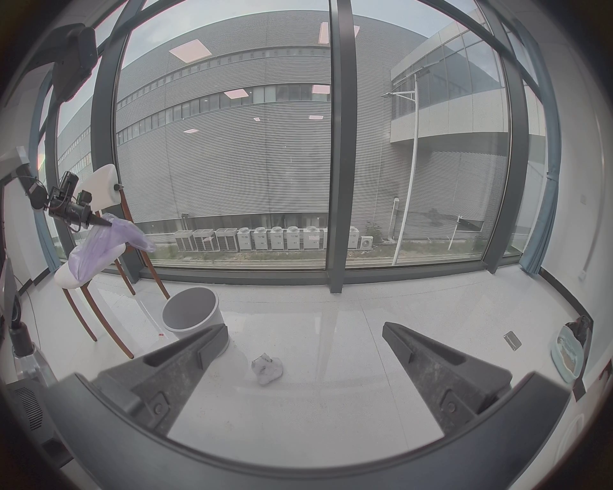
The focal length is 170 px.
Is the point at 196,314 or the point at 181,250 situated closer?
the point at 196,314

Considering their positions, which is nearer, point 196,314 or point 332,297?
point 196,314

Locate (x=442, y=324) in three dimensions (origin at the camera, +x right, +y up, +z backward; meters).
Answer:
(0.686, -0.396, -0.630)

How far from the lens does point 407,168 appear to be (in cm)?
75.7

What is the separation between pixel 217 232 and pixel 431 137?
132.1 centimetres

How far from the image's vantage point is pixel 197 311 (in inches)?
23.60

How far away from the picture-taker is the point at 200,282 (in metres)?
0.946

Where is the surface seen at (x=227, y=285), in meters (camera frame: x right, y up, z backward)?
(-0.484, -0.247, -0.951)

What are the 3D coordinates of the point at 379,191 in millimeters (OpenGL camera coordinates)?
(389, 284, -812)

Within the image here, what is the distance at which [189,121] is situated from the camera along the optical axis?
615 mm

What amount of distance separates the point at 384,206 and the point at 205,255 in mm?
1106

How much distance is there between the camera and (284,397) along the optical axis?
0.425m

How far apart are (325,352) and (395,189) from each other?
0.860 metres

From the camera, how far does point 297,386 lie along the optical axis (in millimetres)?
461

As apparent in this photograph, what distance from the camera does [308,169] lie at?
0.761m

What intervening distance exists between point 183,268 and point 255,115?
103.3cm

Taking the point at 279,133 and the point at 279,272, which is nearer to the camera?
the point at 279,133

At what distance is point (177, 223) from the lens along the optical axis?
2.783 feet

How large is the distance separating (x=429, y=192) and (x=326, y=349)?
39.33 inches

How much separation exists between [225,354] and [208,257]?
608mm

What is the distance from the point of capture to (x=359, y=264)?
993mm
